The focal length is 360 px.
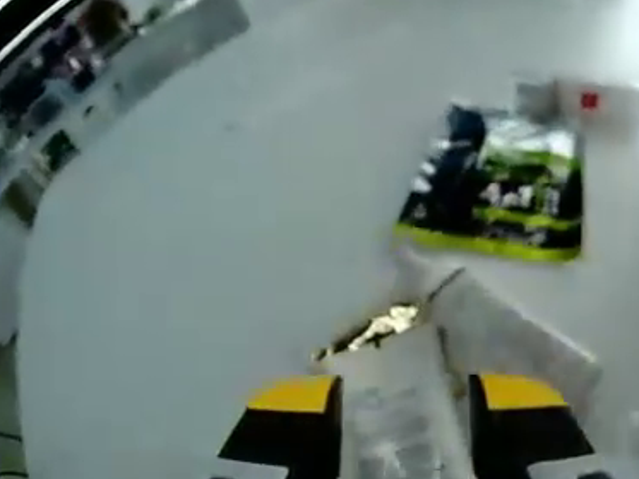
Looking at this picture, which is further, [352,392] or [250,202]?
[250,202]

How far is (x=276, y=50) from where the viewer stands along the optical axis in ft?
2.02

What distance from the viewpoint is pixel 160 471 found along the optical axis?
7.14 inches

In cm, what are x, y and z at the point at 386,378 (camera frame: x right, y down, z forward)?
(2.9, 6.5, 15.8)

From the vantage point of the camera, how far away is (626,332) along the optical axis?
0.416ft

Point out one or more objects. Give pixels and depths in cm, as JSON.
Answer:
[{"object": "round white table", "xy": [204, 212], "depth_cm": 33.2}, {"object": "small white bottle", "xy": [588, 105], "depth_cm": 21.7}, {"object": "white tube", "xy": [401, 469], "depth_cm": 12.2}]

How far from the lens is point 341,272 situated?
0.23 meters

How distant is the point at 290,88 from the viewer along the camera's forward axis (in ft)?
1.49

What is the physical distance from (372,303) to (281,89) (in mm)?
361

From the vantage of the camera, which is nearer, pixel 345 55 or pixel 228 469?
pixel 228 469

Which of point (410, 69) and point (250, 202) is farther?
point (410, 69)

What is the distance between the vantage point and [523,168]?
0.21 m

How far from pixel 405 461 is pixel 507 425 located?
0.07 meters

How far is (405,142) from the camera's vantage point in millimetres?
285

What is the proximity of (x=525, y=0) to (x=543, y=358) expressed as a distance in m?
0.61

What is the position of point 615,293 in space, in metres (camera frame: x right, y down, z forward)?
(0.150, 0.031, 0.141)

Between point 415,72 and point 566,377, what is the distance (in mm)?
351

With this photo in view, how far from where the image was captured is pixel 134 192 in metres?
0.44
